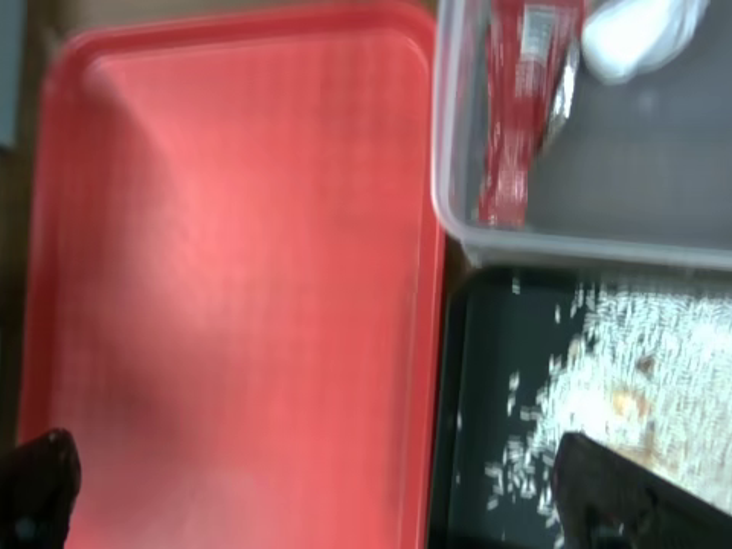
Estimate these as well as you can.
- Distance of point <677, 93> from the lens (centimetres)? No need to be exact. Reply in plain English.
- Looking through the camera, point <677, 93> is about 27 centimetres away.
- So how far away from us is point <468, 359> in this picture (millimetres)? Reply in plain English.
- Relative to the camera, point <468, 359> sits at a depth of 294 millimetres.
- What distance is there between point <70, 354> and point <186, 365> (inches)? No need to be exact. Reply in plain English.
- distance from point <70, 354> to point <186, 365> is roughly 4 inches
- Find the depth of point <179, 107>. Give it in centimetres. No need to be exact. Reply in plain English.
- The estimated depth of point <179, 107> from the camera is 34 centimetres.
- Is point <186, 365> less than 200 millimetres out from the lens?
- Nope.
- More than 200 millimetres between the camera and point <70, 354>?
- Yep.
